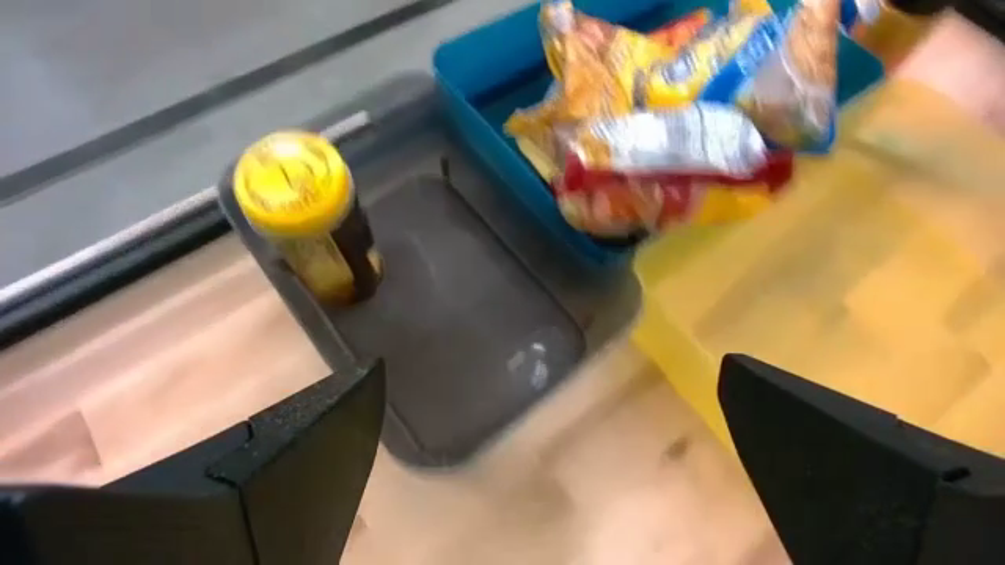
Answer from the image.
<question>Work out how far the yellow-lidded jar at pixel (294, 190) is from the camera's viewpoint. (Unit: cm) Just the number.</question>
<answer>22.1</answer>
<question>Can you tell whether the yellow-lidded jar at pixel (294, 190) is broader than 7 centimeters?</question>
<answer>nope</answer>
